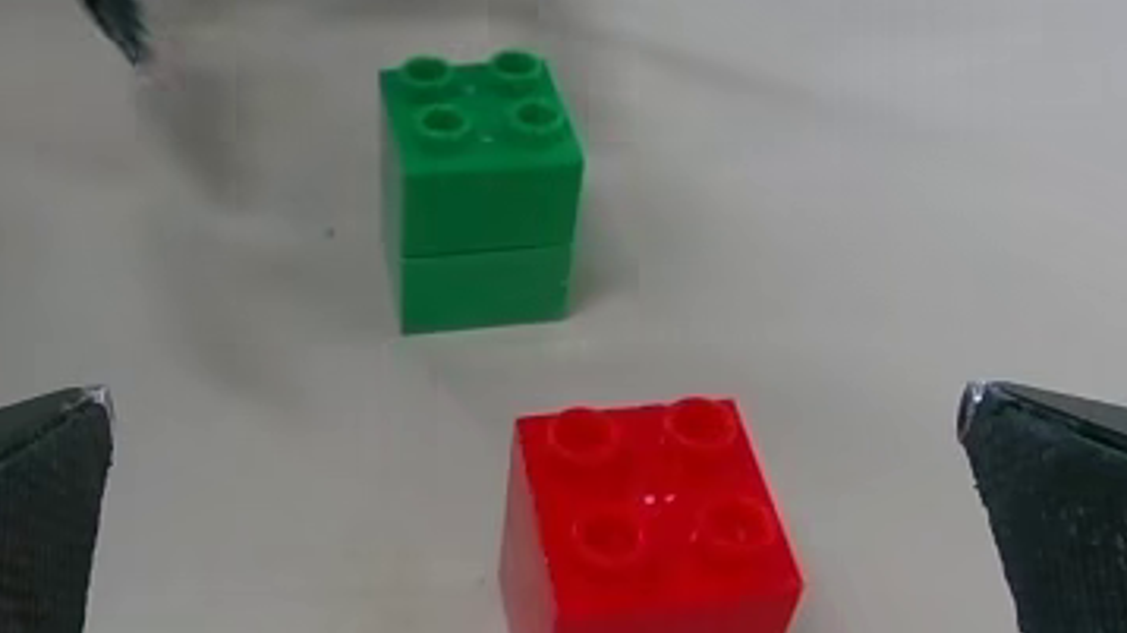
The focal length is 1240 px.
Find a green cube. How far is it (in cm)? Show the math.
Location: (483, 159)
Opposite edges: (386, 159), (581, 146)
Apparent span = sqrt((581 - 386)^2 + (159 - 146)^2) = 195 px
Real span ≈ 3.2 cm
Depth = focal length * real span / apparent span = 1240 * 3.2 / 195 = 20.3 cm
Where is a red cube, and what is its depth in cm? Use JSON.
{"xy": [650, 577], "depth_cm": 14.5}
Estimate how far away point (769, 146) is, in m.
0.264
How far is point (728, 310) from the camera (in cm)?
23.2
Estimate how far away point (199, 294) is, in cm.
22.9
